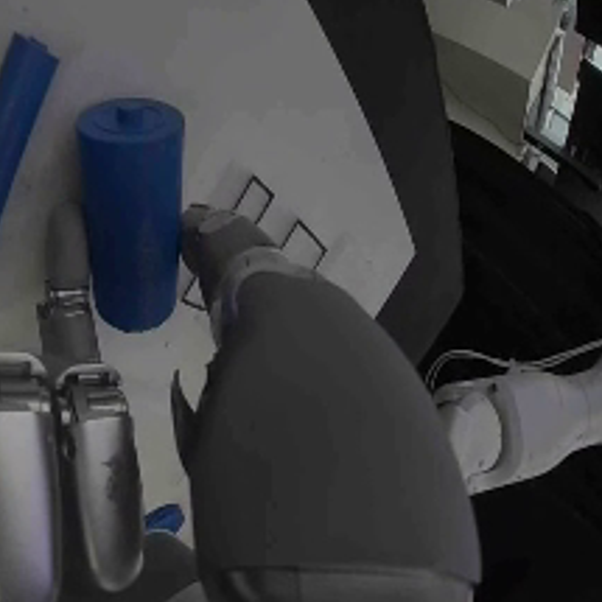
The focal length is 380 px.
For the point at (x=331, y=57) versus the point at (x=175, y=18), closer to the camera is the point at (x=175, y=18).
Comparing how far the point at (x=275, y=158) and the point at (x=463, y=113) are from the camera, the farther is the point at (x=463, y=113).
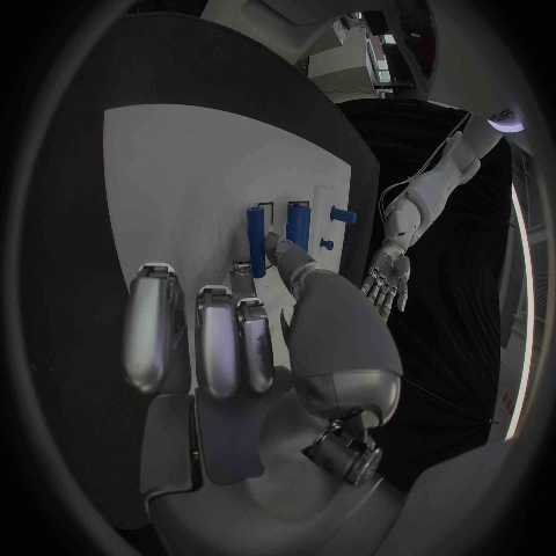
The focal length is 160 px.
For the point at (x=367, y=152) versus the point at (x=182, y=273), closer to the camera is the point at (x=182, y=273).
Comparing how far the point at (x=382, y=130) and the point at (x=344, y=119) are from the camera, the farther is the point at (x=382, y=130).
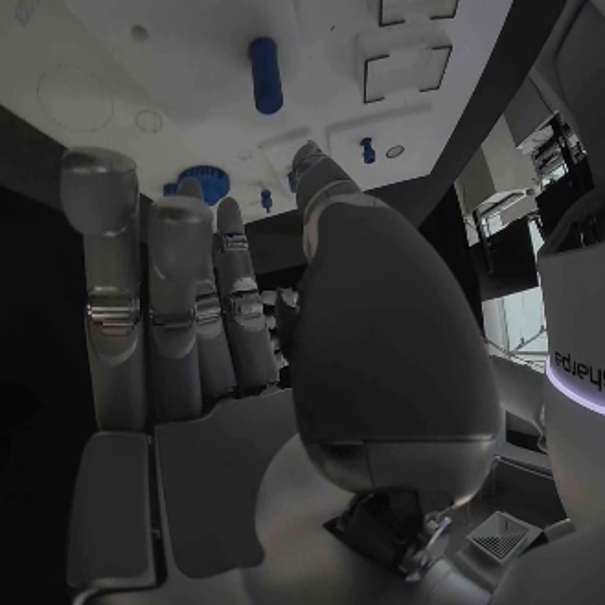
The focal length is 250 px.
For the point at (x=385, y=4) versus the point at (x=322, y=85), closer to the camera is the point at (x=385, y=4).
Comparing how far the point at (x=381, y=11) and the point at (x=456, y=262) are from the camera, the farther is the point at (x=456, y=262).
